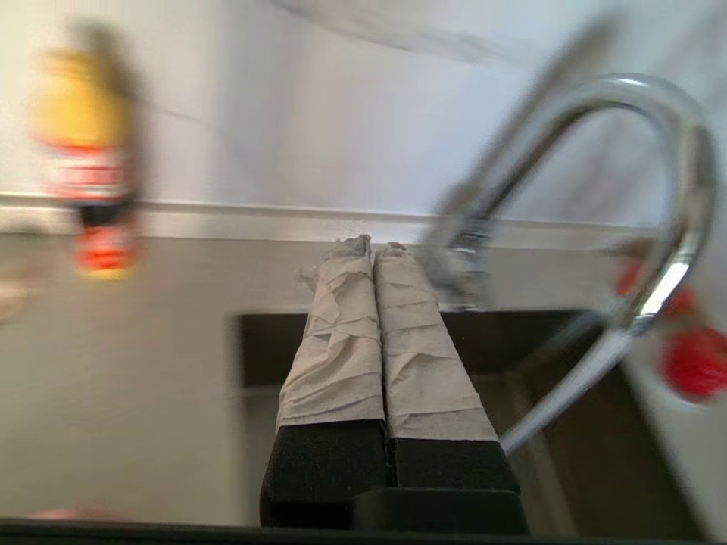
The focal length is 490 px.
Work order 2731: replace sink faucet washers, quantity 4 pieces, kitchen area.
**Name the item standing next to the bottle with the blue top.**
The bottle's top is yellow, not blue.

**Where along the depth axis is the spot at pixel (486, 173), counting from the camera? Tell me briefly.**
Maybe 21.4 inches.

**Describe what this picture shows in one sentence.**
A gripper with two tape-wrapped fingers is held over a counter with a sink and a curved metal faucet, with a blurry bottle to the left and some red items to the right.

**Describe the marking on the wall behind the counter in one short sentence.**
The pale wall has faint grey, marble-like veins.

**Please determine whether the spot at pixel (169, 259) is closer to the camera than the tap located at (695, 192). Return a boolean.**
False

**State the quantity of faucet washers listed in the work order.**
The work order lists 4 pieces.

